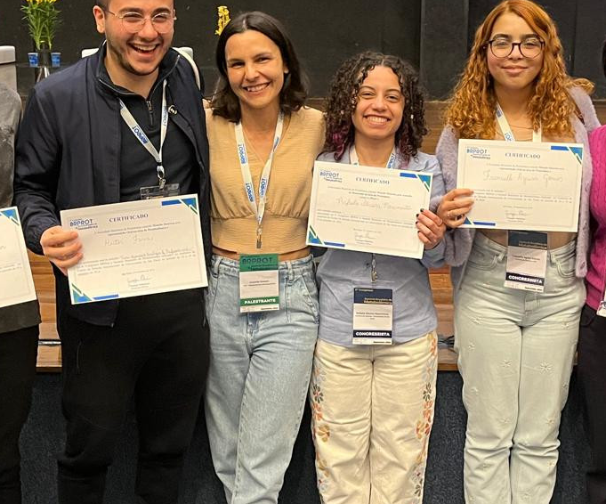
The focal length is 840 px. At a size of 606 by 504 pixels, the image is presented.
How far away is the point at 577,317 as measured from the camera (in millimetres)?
2084

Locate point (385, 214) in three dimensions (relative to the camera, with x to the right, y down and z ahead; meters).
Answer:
(0.19, -0.09, 1.94)

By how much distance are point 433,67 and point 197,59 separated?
2.71m

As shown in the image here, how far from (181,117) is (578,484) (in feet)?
5.00

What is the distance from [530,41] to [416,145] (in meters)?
0.35

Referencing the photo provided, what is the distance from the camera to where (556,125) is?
2.00 metres

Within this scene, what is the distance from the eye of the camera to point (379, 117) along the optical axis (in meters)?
1.94

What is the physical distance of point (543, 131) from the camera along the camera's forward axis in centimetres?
202

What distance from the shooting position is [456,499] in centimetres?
243

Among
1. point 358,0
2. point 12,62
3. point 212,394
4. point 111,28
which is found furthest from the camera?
point 358,0

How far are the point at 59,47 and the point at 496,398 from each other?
8.81 m

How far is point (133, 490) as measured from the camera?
2.41 m

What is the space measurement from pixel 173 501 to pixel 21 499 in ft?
1.38

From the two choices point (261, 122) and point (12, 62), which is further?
point (12, 62)

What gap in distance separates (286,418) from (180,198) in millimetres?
632

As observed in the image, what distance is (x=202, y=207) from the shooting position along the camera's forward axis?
1911mm

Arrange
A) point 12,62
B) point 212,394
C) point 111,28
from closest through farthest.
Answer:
point 111,28 → point 212,394 → point 12,62

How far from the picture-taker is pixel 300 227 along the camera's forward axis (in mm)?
2025

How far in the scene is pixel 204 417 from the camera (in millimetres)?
2344

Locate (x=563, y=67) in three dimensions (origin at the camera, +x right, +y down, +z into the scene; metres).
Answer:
(0.61, -0.43, 1.98)

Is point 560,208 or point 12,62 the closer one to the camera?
point 560,208

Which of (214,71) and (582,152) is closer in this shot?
(582,152)

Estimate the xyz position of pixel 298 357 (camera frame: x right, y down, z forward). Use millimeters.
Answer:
(-11, 254, 2040)
